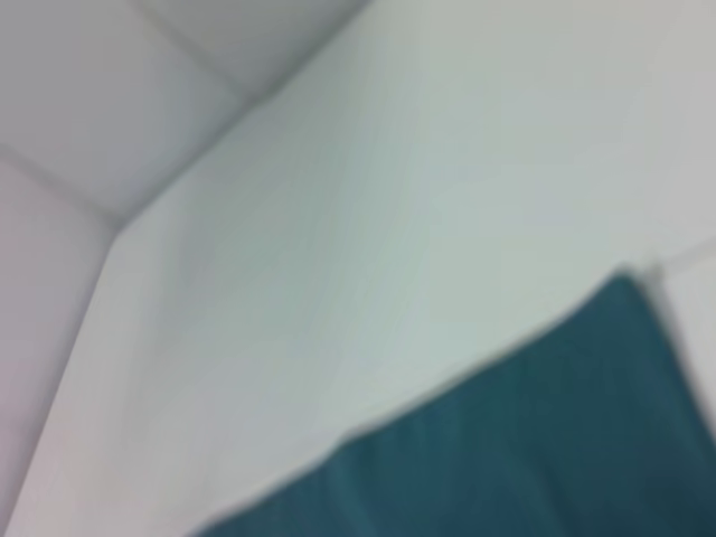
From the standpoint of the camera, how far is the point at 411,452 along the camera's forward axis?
41.1 centimetres

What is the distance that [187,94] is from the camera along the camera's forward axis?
95.6 centimetres

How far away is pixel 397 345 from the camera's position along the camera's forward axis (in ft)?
1.550

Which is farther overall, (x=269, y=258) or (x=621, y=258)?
(x=269, y=258)

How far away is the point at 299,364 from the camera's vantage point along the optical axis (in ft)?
1.808

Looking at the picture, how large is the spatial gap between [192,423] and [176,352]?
0.131 metres

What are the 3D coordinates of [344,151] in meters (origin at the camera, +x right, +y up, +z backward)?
(-0.021, 0.122, -0.692)

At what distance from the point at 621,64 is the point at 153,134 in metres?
0.743

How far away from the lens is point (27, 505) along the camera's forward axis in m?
0.829

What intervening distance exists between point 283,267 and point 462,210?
226 mm

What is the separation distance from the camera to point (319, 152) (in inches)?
28.93

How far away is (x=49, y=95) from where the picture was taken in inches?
37.93

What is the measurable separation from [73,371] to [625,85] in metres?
0.828

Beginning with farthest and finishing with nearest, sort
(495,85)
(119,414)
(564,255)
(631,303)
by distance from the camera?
1. (119,414)
2. (495,85)
3. (564,255)
4. (631,303)

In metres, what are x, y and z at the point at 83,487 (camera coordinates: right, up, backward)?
(-0.302, -0.232, -0.736)

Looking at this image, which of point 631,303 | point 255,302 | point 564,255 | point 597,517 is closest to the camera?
point 597,517

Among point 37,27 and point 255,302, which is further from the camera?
point 37,27

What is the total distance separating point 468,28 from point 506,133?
175 millimetres

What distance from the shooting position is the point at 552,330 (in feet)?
1.249

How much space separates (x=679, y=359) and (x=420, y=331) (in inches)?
7.10

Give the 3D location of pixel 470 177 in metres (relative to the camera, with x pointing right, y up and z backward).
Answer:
(0.080, 0.071, -0.509)

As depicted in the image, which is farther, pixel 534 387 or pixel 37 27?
pixel 37 27

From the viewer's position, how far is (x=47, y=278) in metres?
1.047
